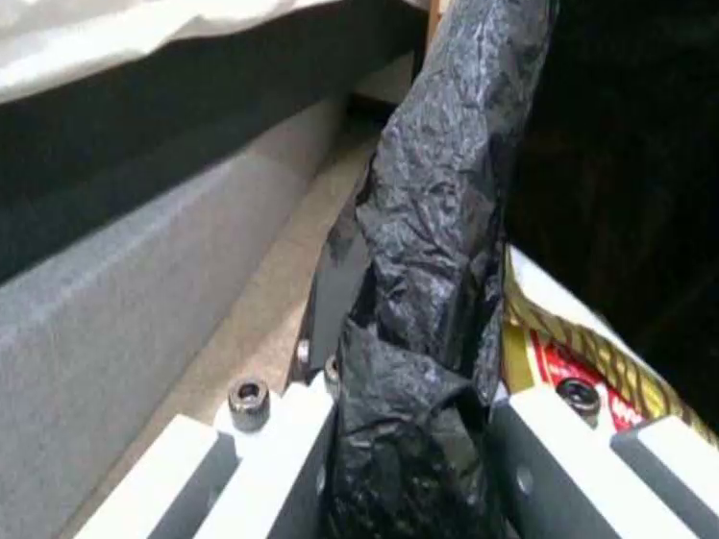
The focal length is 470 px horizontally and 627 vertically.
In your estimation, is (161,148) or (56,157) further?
(161,148)

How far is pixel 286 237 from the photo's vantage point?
2.546 feet

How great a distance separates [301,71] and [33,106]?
334 mm

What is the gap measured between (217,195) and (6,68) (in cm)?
27.0

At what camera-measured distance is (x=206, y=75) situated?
0.441 m

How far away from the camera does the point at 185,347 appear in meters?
0.536

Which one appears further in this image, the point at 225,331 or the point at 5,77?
the point at 225,331

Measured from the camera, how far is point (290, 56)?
552 millimetres

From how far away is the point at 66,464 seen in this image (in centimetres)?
39.8

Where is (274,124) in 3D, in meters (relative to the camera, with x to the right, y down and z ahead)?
(-0.108, -0.138, 0.590)

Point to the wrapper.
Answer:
[588, 362]

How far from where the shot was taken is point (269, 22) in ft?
1.598

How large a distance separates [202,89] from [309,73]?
197 millimetres

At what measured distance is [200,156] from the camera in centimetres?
48.0

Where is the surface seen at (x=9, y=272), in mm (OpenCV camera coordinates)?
(-258, 2, 336)

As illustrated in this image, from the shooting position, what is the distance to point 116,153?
385mm

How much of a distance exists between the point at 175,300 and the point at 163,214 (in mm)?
80

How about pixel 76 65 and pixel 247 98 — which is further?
pixel 247 98
